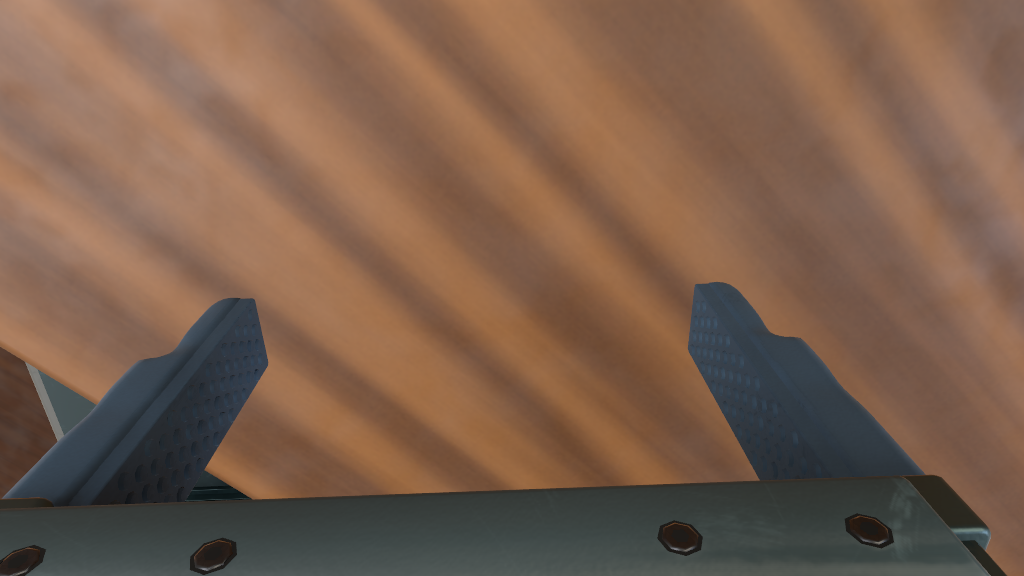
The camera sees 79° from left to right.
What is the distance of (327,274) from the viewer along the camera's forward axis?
266mm

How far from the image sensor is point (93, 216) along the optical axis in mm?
252

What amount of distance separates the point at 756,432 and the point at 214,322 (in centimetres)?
12.0

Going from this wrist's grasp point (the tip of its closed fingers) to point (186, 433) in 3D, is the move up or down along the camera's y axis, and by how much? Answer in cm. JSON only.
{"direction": "down", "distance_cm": 1.9}

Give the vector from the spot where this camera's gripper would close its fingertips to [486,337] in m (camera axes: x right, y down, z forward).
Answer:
(-0.002, 0.013, 0.117)

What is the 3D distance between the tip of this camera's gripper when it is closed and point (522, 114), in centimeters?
10.8

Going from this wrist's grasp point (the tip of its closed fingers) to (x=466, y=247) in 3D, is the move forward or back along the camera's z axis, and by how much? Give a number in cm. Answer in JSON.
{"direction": "forward", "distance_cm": 9.9}

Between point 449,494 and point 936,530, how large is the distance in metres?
0.05

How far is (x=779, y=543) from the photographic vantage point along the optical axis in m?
0.07

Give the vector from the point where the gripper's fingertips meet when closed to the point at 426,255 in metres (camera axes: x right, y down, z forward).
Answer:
(-0.027, -0.023, 0.100)

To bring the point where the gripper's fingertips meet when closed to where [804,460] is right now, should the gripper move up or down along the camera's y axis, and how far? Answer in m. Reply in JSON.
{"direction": "down", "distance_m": 0.019}

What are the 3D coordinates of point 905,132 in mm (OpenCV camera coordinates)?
(154, -61, 246)

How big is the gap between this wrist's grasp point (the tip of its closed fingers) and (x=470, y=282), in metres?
0.11

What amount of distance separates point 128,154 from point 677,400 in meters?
0.26

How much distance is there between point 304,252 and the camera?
26.1 centimetres

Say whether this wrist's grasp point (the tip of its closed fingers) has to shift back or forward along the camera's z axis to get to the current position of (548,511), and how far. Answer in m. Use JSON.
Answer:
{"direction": "back", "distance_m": 0.091}

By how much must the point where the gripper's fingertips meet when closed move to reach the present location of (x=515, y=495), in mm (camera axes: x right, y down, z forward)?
(9, 15, -89)

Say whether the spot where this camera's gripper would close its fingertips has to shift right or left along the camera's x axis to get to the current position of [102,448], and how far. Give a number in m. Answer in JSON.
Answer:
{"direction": "left", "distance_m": 0.059}

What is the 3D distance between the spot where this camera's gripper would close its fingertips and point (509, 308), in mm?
111

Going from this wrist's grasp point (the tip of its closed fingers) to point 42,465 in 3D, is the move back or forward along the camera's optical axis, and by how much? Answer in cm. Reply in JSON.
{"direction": "back", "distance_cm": 6.3}
